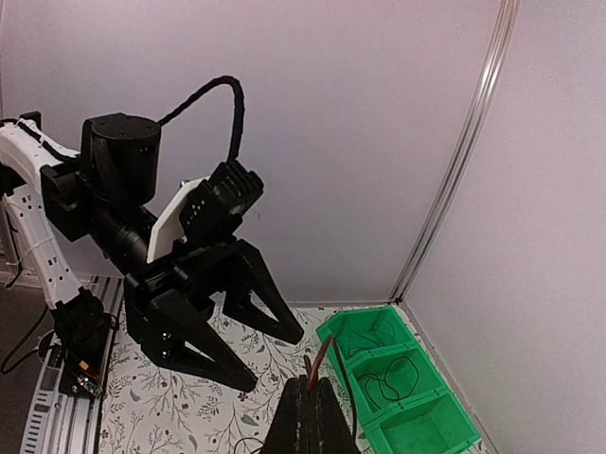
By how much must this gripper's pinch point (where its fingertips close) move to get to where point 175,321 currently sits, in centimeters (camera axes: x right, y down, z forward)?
(-7.7, 0.5, 8.2)

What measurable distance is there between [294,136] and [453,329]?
0.571 m

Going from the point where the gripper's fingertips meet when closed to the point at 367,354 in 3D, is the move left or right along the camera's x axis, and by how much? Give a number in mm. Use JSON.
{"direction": "right", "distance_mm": 118}

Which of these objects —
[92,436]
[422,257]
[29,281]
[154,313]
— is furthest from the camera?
[422,257]

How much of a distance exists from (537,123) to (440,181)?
0.287 metres

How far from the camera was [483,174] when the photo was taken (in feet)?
2.129

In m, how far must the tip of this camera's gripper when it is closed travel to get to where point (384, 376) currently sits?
0.605

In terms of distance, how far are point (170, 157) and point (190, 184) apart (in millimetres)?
443

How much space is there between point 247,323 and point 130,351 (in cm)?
42.2

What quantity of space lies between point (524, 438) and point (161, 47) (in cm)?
98.7

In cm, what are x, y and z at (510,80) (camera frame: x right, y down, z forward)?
(45.4, -31.6, 56.0)

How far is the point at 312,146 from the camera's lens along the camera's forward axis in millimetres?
624

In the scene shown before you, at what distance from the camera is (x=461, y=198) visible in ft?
2.338

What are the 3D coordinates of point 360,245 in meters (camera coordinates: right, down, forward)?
(0.138, 0.051, 0.786)

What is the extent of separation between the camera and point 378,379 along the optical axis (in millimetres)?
602

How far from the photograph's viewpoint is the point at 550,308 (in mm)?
455

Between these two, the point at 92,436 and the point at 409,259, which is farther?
the point at 409,259

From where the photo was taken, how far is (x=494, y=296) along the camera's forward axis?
23.17 inches

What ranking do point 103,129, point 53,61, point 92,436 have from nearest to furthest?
point 103,129, point 92,436, point 53,61

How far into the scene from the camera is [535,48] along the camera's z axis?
48.7 cm

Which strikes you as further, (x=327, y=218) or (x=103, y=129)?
(x=327, y=218)

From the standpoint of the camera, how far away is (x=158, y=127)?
22.9cm

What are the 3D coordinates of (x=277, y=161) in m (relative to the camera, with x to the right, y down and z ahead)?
(-0.052, -0.125, 0.626)

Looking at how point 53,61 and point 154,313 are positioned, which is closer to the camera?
point 154,313

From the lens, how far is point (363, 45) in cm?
53.6

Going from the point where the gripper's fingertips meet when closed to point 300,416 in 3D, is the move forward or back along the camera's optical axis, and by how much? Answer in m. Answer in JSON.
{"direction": "back", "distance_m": 0.017}

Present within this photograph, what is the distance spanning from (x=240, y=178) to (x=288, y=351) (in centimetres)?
53.4
